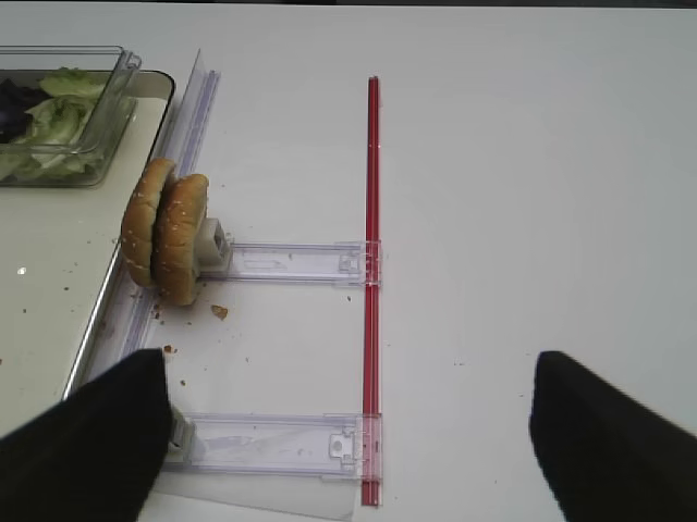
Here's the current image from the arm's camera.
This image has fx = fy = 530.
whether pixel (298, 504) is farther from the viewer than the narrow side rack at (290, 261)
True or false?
False.
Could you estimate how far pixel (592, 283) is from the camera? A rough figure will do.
16 inches.
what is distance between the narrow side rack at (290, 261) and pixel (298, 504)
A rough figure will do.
7 inches.
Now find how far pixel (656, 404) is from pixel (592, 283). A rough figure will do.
4 inches.
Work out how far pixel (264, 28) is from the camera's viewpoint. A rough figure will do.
23 inches.
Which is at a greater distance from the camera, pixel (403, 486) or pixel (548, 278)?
Pixel (548, 278).
